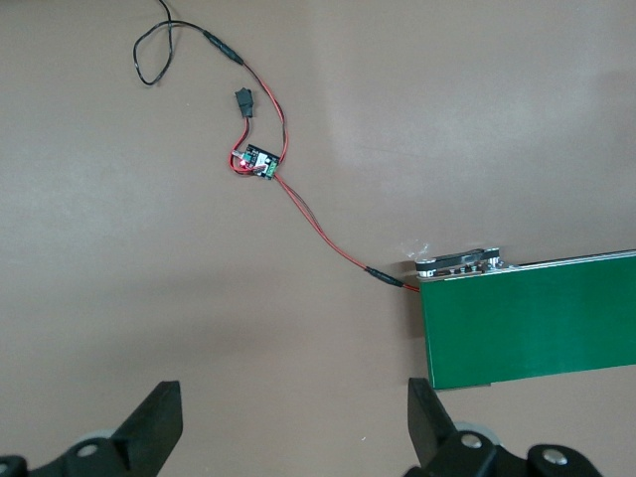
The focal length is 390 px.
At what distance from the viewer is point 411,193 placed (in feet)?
1.835

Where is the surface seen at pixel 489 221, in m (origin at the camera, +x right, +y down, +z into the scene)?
(0.247, -0.032, 0.564)

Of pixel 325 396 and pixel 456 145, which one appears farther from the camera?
pixel 325 396

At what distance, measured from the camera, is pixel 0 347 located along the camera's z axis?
577 mm

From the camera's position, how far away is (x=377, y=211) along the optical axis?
1.843 ft

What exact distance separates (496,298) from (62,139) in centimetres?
64.3

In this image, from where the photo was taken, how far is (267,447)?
59.7 cm

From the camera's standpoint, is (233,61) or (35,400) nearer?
(233,61)

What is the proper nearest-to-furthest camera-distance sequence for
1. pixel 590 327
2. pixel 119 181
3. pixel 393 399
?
pixel 590 327
pixel 119 181
pixel 393 399

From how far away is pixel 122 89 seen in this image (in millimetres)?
541

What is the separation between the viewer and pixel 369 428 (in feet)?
1.952

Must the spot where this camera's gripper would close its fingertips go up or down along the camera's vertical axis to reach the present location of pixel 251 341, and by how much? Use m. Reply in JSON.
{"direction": "down", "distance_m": 0.086}

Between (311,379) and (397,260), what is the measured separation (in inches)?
8.73

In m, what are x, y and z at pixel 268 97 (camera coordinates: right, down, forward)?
(-0.074, -0.205, 0.544)

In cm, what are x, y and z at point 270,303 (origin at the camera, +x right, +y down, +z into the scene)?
(-7.5, 9.1, 57.4)

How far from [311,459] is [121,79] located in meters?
0.633

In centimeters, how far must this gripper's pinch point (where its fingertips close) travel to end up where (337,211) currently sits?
41.3

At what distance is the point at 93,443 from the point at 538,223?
60.3 centimetres

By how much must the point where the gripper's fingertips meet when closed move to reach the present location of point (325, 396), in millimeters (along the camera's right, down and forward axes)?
(17, 173, 425)

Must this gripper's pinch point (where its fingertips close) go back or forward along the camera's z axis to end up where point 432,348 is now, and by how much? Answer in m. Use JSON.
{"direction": "forward", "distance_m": 0.348}

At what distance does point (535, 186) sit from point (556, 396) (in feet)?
1.073

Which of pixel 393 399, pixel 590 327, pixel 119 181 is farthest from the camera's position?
pixel 393 399

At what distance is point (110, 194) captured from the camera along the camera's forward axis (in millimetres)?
556

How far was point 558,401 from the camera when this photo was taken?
1.951 feet

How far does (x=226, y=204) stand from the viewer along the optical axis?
0.559 meters

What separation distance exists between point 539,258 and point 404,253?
20.1cm

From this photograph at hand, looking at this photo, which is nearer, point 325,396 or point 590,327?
point 590,327
